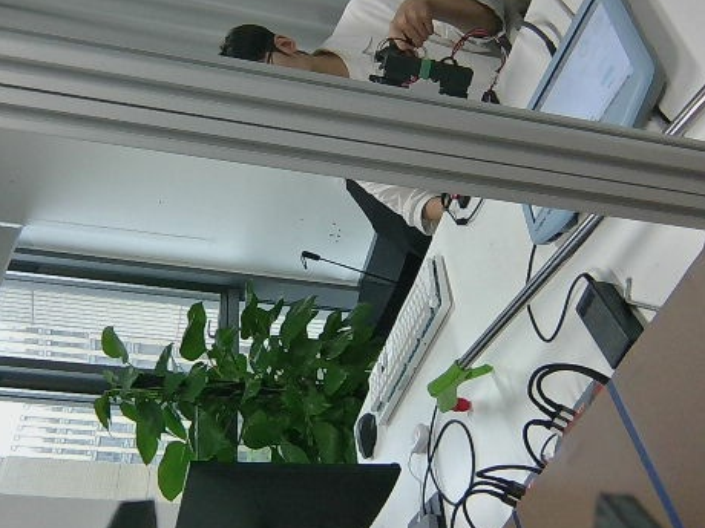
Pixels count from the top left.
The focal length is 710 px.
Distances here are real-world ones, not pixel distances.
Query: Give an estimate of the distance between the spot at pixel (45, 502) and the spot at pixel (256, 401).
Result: 92.3 cm
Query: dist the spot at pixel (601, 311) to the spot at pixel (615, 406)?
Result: 15.0 cm
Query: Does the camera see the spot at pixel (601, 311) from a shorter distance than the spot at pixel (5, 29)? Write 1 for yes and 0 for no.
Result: 0
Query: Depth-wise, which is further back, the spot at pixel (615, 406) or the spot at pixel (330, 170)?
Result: the spot at pixel (615, 406)
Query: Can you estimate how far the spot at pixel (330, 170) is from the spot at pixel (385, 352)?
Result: 114.2 cm
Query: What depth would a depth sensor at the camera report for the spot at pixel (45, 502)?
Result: 258.1 cm
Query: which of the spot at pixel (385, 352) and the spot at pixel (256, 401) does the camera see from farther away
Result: the spot at pixel (256, 401)
